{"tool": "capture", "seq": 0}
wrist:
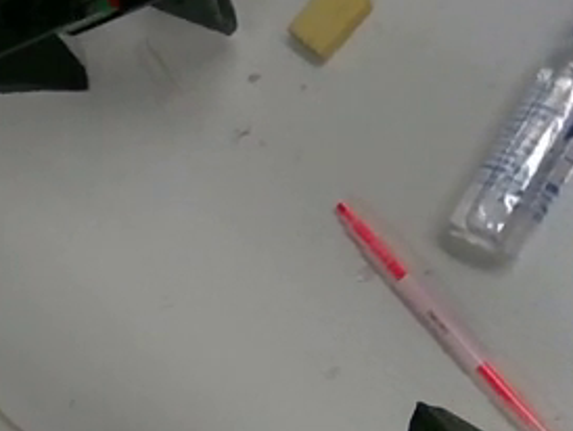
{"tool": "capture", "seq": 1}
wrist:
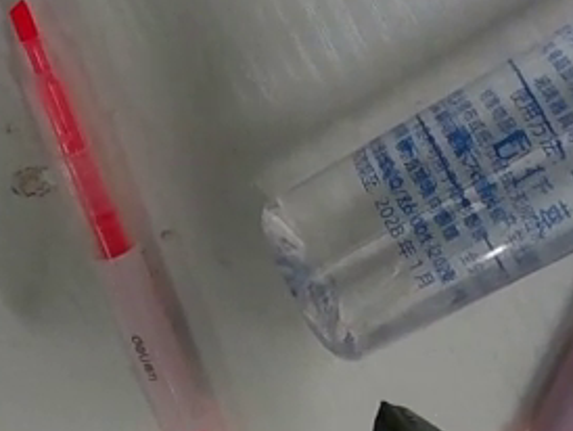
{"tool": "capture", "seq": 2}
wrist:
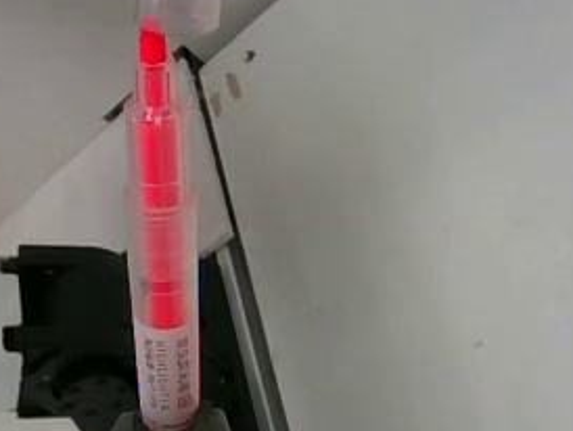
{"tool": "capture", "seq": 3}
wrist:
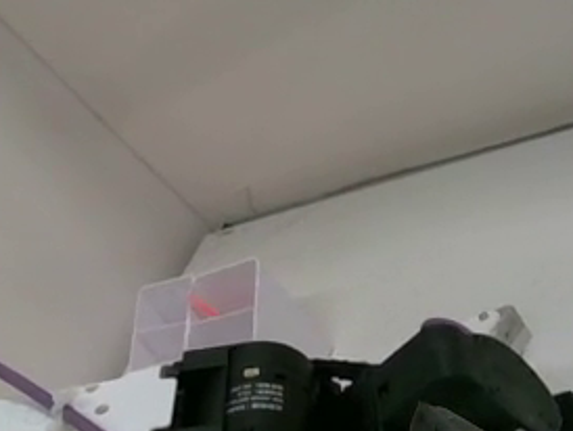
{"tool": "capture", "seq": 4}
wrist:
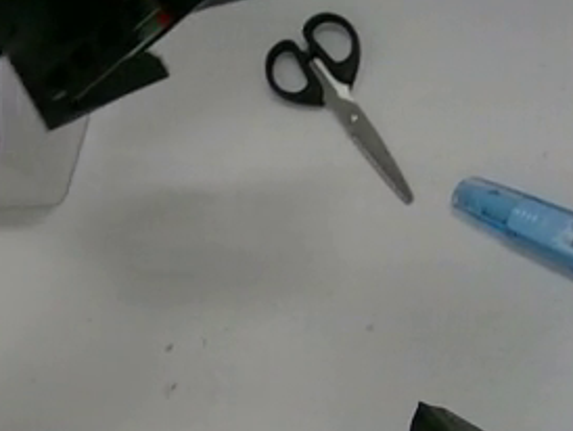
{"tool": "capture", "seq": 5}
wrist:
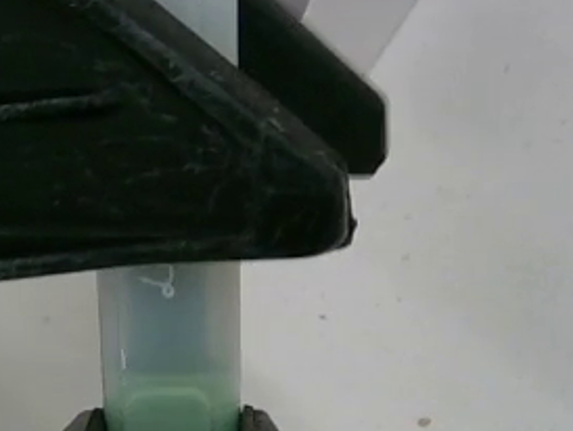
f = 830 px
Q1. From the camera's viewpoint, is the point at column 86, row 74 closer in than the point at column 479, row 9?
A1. yes

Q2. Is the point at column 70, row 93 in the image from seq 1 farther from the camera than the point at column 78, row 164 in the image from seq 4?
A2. no

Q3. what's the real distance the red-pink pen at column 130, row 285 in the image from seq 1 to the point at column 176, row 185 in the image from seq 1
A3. approx. 2.3 cm

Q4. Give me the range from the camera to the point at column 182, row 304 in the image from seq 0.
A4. approx. 38.6 cm

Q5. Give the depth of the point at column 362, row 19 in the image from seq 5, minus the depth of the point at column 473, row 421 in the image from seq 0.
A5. 6.4 cm

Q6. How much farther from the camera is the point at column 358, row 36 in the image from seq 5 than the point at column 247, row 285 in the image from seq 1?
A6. 24.8 cm

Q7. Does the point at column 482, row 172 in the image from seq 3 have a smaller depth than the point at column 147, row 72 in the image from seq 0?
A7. no

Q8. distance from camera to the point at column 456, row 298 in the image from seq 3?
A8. approx. 79.4 cm

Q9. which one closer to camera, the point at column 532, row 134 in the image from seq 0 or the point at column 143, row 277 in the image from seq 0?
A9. the point at column 532, row 134 in the image from seq 0

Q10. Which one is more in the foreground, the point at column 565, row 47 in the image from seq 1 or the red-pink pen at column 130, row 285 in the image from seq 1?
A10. the point at column 565, row 47 in the image from seq 1

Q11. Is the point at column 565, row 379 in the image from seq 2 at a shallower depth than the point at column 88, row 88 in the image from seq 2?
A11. yes

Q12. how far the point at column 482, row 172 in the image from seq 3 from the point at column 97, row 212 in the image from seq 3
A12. approx. 54.5 cm

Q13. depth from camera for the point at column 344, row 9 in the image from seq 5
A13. approx. 38.9 cm

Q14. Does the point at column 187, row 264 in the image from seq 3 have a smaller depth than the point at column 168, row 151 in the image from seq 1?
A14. no

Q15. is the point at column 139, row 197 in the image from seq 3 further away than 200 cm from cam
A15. no

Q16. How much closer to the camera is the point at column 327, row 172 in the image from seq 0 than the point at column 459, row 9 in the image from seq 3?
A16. 48.5 cm

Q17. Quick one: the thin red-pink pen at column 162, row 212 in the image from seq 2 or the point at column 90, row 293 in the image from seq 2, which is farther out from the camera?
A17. the point at column 90, row 293 in the image from seq 2

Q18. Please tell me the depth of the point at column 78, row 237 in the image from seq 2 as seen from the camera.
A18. approx. 66.3 cm

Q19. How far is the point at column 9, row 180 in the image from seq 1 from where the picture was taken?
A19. approx. 14.7 cm

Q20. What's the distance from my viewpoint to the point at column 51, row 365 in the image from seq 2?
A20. approx. 37.3 cm

